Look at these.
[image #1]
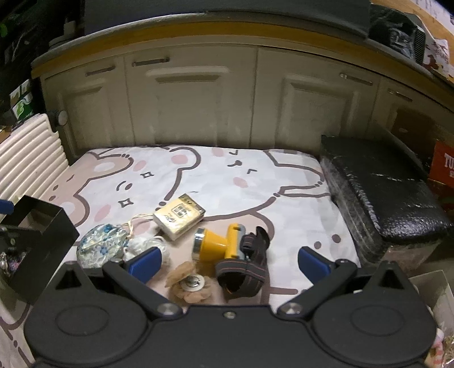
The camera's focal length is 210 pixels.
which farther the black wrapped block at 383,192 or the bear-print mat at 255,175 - The bear-print mat
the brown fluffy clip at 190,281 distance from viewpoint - 0.258 metres
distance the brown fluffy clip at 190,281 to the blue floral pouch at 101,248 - 0.150 metres
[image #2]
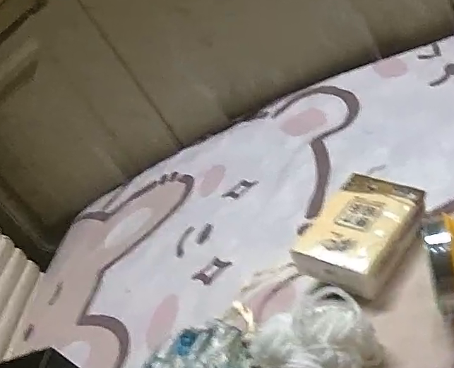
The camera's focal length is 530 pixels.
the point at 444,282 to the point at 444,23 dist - 0.395 metres
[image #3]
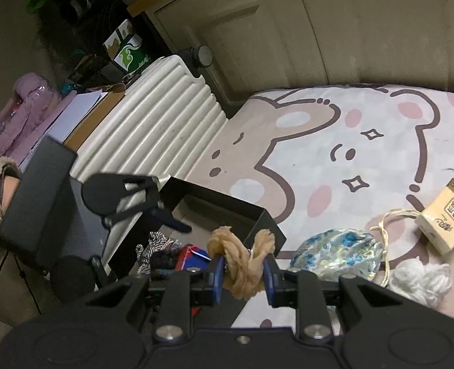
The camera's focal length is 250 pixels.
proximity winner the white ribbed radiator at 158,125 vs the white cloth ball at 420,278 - The white cloth ball
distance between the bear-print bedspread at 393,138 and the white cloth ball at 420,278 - 0.230 metres
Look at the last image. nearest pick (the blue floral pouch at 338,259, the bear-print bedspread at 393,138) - The blue floral pouch
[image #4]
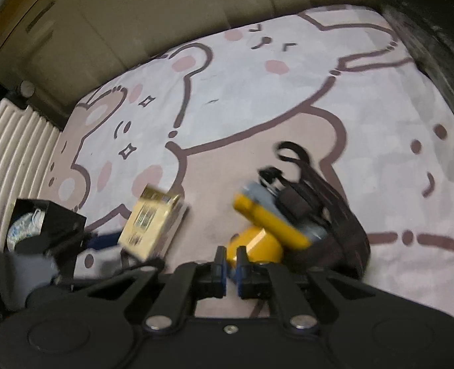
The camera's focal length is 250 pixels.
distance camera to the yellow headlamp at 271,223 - 0.170 metres
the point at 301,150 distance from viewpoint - 0.242 metres
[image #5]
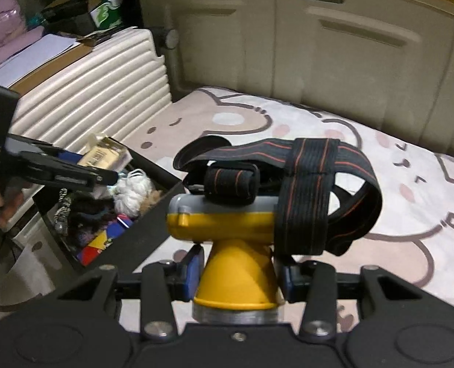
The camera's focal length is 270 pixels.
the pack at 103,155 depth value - 0.327 metres
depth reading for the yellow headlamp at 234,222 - 0.116 metres
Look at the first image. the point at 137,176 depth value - 0.466 metres
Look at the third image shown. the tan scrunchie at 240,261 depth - 0.127 metres
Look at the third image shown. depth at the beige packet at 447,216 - 0.186 metres
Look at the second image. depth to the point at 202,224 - 0.467 metres
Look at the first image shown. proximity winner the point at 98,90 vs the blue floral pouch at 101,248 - The blue floral pouch at 101,248
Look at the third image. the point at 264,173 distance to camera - 0.397 metres
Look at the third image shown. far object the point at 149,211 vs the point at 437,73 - The point at 437,73
